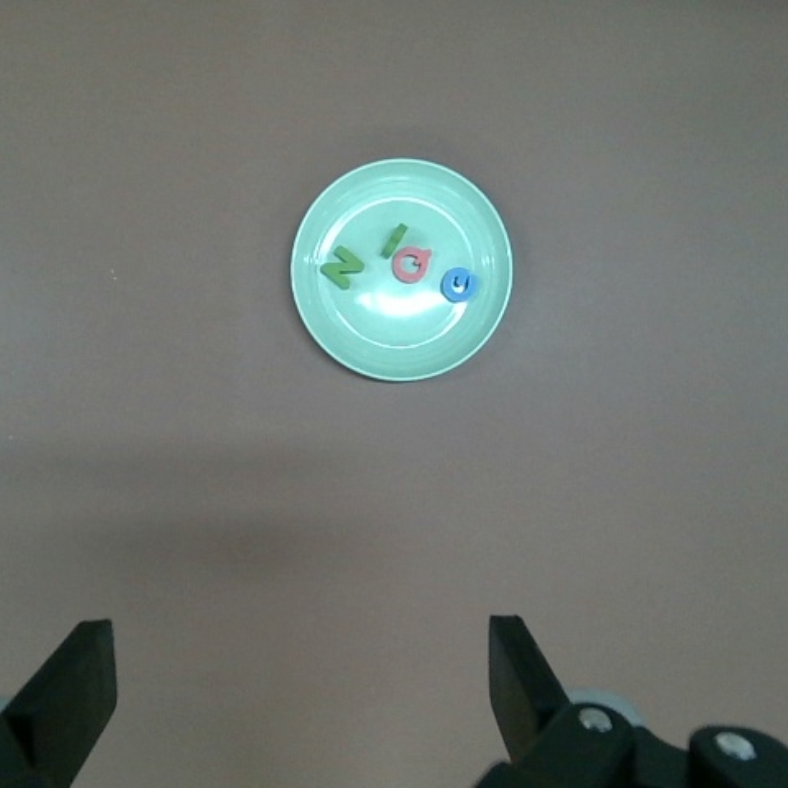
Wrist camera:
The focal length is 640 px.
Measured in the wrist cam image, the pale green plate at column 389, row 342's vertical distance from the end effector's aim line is 6.0 cm up.
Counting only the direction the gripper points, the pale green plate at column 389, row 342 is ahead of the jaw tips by 43.3 cm.
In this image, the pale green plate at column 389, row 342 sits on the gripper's right.
